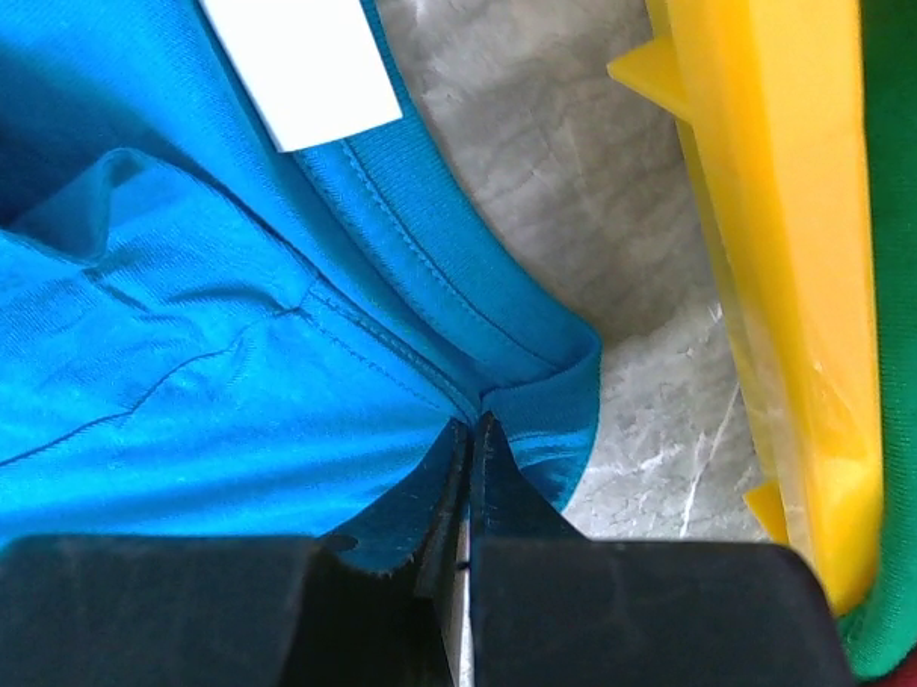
How far in front of the end effector tip, along its axis, is the white label?
Answer:
0.7 in
I need to center on the white label. Shift left or right?
(a) right
(b) left
Answer:
b
Operator check: the seamed cloth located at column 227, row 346 left or right of TCP?
(a) left
(b) right
Answer:
a
For this image, determine the depth of the seamed cloth.
(a) 14.6 in
(b) 3.0 in
(c) 8.6 in
(d) 5.1 in
Answer:
d
